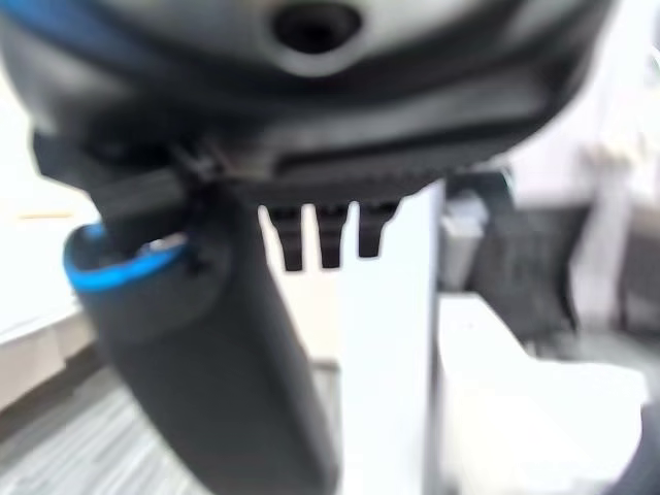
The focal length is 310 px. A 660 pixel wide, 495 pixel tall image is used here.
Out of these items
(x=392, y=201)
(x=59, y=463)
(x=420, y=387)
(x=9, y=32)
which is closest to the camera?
(x=9, y=32)

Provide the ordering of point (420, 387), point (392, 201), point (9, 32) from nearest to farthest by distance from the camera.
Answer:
1. point (9, 32)
2. point (392, 201)
3. point (420, 387)

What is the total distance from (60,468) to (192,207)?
1.54 m

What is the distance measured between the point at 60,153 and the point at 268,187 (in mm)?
49

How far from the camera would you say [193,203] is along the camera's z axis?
8.7cm

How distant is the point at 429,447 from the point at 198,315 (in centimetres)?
34.0

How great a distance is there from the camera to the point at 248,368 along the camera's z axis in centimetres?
13.1

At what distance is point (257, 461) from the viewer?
0.480 ft

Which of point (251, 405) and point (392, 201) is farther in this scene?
point (251, 405)

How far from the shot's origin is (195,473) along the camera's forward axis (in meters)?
0.15

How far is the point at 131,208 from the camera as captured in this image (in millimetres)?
81

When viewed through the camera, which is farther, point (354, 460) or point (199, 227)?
point (354, 460)

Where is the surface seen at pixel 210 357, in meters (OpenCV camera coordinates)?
(-0.047, 0.039, 0.123)

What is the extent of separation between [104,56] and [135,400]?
0.14 metres

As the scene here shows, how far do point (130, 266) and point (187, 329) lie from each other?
0.098 feet

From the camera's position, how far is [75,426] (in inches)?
49.68

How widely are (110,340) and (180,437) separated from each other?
5.6 cm

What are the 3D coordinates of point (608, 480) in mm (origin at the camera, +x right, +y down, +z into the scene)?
(159, 126, 173)

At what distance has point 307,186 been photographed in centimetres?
6.9

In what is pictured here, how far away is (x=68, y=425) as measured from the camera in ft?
4.17

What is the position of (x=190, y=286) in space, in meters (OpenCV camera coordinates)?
(-0.048, 0.010, 0.109)

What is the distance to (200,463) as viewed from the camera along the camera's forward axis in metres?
0.14

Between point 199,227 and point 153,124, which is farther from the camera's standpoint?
point 199,227
